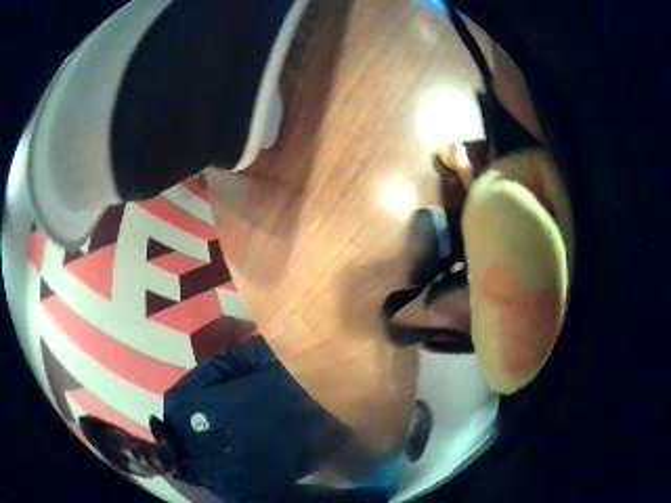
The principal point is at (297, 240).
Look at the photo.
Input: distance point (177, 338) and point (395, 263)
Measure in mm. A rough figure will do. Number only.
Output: 1281
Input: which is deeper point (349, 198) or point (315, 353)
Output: point (315, 353)
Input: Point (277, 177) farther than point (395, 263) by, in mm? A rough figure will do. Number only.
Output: 30
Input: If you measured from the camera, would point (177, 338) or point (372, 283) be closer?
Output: point (372, 283)
